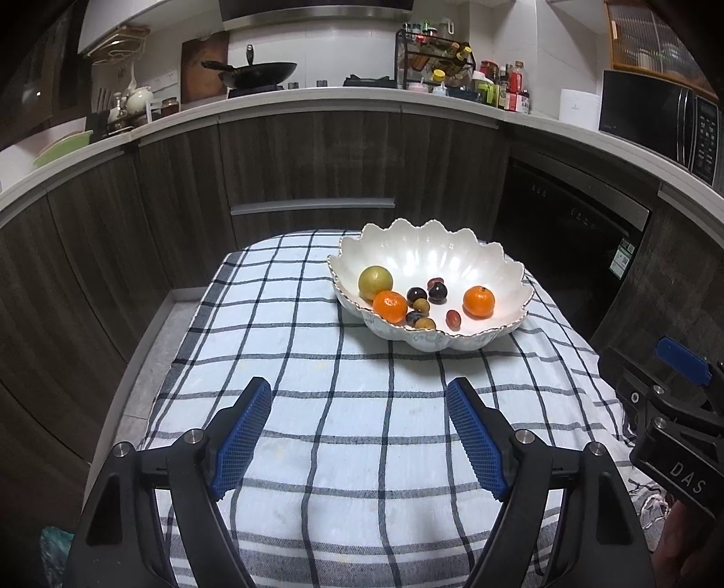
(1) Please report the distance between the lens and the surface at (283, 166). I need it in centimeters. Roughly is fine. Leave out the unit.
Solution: 80
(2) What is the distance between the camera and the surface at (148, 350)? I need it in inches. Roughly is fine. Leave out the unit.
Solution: 34
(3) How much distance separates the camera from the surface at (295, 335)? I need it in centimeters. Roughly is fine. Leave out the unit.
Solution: 34
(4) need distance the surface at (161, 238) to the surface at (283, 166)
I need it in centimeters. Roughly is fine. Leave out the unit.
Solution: 58
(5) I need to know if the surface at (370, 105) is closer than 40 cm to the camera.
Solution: Nope
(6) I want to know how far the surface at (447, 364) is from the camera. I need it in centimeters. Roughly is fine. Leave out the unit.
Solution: 31
